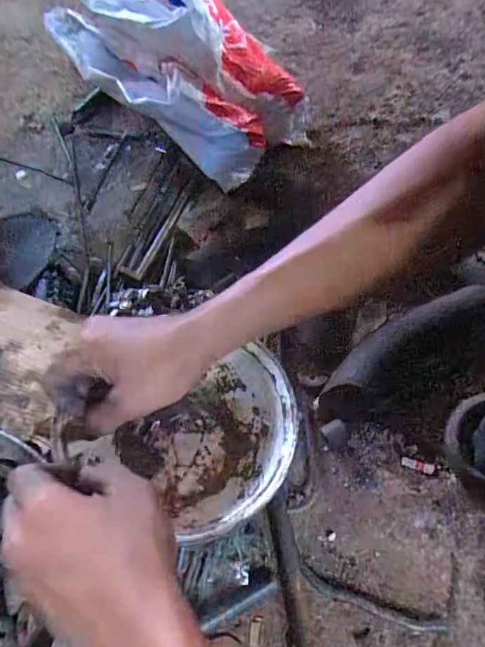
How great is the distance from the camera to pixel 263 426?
492mm

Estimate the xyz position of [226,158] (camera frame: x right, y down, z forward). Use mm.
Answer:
(-25, -259, 717)

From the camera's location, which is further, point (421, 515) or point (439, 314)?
point (439, 314)

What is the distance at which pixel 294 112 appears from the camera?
28.66 inches

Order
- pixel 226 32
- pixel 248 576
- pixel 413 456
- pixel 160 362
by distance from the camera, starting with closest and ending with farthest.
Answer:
1. pixel 160 362
2. pixel 248 576
3. pixel 413 456
4. pixel 226 32

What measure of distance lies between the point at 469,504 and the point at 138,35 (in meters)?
0.75

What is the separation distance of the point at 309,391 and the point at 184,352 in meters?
0.24

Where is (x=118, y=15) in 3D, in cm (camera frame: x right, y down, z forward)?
(-18.0, -45.0, 66.9)

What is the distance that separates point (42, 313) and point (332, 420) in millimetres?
365

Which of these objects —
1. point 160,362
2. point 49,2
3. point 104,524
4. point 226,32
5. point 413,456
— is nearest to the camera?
point 104,524

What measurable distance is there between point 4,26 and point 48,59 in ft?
0.68

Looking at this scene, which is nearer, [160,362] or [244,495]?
[160,362]

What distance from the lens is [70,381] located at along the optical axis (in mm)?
331

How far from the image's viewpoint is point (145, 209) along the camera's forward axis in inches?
28.66

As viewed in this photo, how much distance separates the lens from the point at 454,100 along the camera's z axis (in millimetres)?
773

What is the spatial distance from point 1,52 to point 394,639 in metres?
1.38

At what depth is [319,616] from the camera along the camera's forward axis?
0.43 m

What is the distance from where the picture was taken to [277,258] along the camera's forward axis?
1.061 ft

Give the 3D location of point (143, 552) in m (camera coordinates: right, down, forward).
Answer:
(-0.051, 0.118, 0.235)

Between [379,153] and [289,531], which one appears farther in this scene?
[379,153]

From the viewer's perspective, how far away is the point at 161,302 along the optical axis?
57.4 cm

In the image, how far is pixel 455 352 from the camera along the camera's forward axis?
1.752ft

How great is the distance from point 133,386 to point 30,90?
0.93 m
